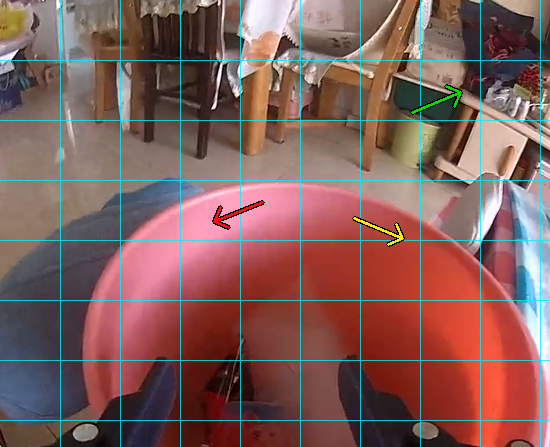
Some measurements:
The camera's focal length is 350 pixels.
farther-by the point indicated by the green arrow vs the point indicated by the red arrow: 106 cm
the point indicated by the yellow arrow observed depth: 21 cm
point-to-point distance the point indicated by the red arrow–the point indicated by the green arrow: 146 cm
